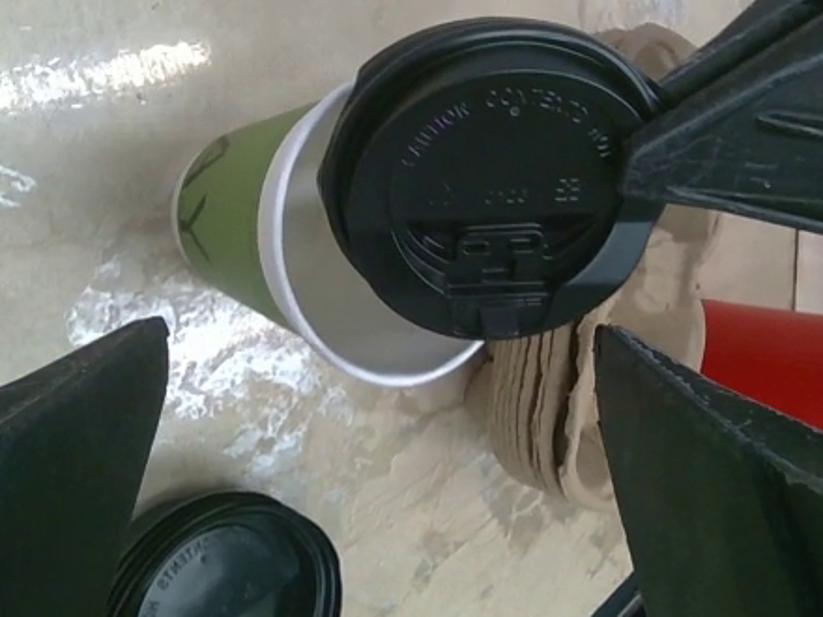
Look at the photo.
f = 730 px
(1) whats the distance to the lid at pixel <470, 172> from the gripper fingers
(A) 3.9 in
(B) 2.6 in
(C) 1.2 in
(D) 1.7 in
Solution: (D)
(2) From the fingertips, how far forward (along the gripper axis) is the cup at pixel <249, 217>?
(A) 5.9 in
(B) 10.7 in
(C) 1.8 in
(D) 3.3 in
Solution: (C)
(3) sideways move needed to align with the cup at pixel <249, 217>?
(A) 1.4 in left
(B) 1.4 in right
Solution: (A)
